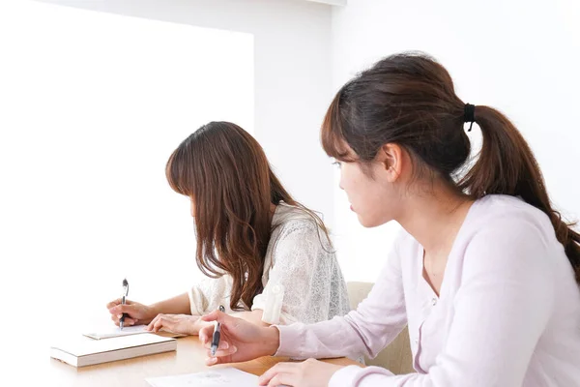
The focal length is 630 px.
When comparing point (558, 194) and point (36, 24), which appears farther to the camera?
point (36, 24)

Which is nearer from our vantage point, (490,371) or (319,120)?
(490,371)

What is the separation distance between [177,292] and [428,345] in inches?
111

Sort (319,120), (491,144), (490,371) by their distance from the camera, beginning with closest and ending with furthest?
(490,371), (491,144), (319,120)

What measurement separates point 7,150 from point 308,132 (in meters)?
1.85

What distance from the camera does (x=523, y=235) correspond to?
3.10ft

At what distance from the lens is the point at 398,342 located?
1771mm

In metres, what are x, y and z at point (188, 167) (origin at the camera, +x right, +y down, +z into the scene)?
(-0.31, -0.08, 1.91)

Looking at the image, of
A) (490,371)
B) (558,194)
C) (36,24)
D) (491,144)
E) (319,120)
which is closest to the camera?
(490,371)

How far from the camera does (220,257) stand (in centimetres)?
193

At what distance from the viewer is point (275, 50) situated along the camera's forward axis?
161 inches

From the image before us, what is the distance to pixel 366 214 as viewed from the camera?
1.18 meters

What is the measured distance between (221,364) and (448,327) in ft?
1.55

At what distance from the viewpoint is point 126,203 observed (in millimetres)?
3664

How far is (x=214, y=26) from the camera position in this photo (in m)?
3.86

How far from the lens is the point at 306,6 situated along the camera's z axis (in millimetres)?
4215

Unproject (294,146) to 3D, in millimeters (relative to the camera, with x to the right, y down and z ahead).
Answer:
(29, -309, 4156)

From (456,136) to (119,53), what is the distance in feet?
9.86

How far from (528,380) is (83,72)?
320 cm

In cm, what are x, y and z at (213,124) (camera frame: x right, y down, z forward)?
(-24, -21, 195)

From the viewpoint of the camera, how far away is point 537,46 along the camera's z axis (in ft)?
9.64

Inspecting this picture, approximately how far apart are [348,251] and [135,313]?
8.17 ft

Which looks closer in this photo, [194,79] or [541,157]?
[541,157]
